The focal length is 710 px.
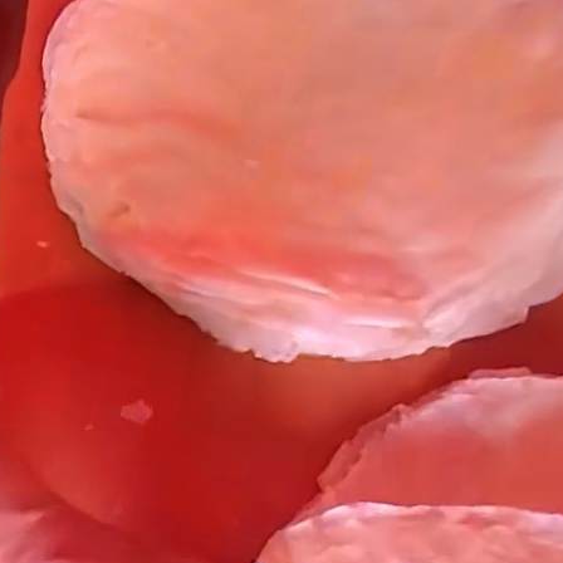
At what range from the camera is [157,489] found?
38.4cm

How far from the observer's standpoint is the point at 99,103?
1.543ft

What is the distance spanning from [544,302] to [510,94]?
14.0 centimetres

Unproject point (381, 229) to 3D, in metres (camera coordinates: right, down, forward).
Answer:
(0.062, -0.033, 0.451)

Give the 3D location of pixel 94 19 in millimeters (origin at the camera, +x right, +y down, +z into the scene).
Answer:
(-134, -188, 500)

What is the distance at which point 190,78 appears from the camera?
0.492 metres

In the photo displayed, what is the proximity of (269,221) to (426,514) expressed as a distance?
19.5cm

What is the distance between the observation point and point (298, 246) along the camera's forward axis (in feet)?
1.420

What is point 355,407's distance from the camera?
412 mm

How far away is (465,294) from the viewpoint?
1.379 ft

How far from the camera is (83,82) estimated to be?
0.480 m

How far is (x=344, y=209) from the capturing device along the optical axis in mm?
460

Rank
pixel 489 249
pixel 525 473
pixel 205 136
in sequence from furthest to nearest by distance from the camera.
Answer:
pixel 205 136
pixel 489 249
pixel 525 473

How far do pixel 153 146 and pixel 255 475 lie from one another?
22.4 centimetres

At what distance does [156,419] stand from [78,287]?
0.107 metres

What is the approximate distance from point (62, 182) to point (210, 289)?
0.440 ft

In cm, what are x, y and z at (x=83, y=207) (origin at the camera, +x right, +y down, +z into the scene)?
(-12.6, -4.7, 44.1)

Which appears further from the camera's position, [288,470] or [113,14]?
[113,14]

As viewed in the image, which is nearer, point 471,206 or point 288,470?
point 288,470

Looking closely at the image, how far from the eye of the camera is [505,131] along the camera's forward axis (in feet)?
1.532

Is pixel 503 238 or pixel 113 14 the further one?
pixel 113 14

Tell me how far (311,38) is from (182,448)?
11.84 inches

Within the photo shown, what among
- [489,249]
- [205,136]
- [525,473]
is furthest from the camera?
[205,136]
